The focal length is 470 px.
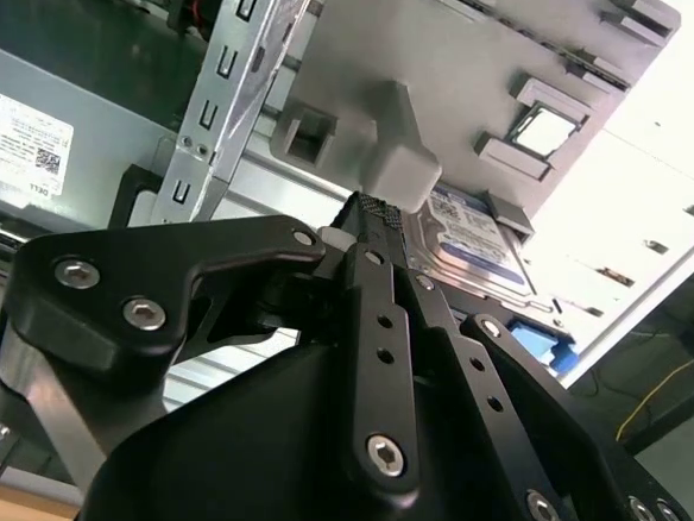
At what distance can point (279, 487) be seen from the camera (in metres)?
0.061

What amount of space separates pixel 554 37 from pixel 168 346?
1.099ft

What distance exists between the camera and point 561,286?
43.7cm

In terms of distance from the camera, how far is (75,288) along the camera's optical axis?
0.069m

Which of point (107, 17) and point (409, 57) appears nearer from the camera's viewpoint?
point (107, 17)

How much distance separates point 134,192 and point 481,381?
173mm

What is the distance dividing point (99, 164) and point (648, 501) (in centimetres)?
22.3

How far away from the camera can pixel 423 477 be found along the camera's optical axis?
7.2 cm

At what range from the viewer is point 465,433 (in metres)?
0.081

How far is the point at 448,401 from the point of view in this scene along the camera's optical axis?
0.090 metres

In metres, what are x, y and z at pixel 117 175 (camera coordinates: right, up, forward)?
(-0.105, 0.039, 0.211)

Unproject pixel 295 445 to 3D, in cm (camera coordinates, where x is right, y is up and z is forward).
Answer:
(-0.7, -2.7, 6.8)

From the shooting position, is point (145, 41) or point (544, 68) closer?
point (145, 41)

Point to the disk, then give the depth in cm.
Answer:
[477,240], 30.3 cm

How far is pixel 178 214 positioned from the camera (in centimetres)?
20.8

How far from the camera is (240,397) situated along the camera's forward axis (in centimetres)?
7.2

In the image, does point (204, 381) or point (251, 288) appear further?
point (204, 381)
